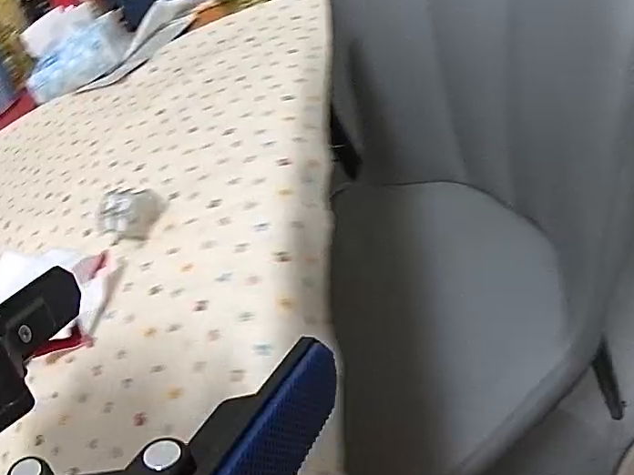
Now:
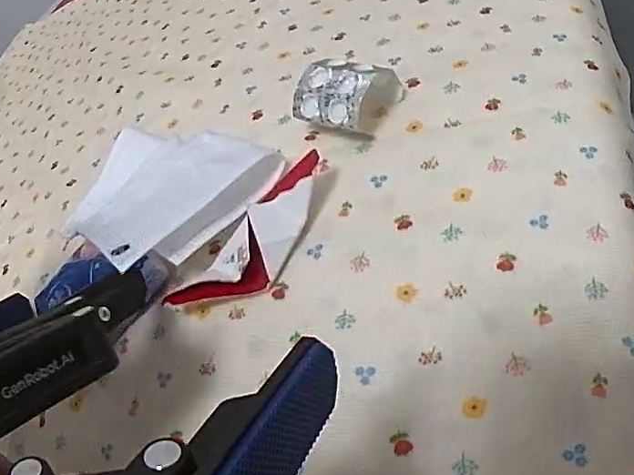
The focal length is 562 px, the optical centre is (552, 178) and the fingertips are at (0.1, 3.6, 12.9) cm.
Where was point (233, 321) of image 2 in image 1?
[68, 365]
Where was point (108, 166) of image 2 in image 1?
out of view
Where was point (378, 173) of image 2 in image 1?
[146, 261]
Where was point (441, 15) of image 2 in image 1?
[201, 140]
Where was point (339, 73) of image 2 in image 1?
[120, 197]
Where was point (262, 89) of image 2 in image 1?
[92, 214]
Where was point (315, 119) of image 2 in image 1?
[111, 230]
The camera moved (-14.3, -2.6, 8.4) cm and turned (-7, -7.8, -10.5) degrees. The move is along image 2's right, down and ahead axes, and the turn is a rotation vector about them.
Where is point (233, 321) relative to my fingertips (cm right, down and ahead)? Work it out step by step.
Match in image 1: (68, 365)
Lens distortion: too large to triangulate
Estimated depth ≈ 18.8 cm
Right of the camera ≈ -12.4 cm
Down from the camera ≈ 5.6 cm
Offset = (right, down, depth) - fingertips = (-12.4, 5.6, 18.8) - (0.1, 3.6, 12.9) = (-12.5, 2.0, 5.9) cm
Between the fingers? no
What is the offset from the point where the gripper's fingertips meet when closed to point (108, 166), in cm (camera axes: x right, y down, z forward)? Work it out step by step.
Match in image 1: out of view, so can't triangulate
Estimated depth ≈ 22.3 cm
Right of the camera ≈ -23.0 cm
Down from the camera ≈ -0.6 cm
Offset = (right, down, depth) - fingertips = (-23.0, -0.6, 22.3) - (0.1, 3.6, 12.9) = (-23.1, -4.2, 9.4) cm
Between the fingers? no
